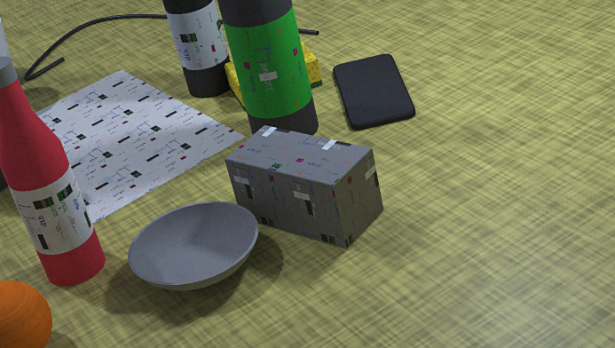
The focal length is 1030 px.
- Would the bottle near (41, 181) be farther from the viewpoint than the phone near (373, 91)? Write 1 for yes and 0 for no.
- 0
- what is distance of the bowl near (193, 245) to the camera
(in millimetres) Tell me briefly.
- The camera sees the bowl near (193, 245) at a depth of 1015 mm.
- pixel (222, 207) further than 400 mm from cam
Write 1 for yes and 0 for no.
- 1
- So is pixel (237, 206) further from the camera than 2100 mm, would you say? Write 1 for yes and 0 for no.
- 0
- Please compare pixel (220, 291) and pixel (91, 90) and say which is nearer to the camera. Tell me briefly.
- Of pixel (220, 291) and pixel (91, 90), the camera is closer to pixel (220, 291).
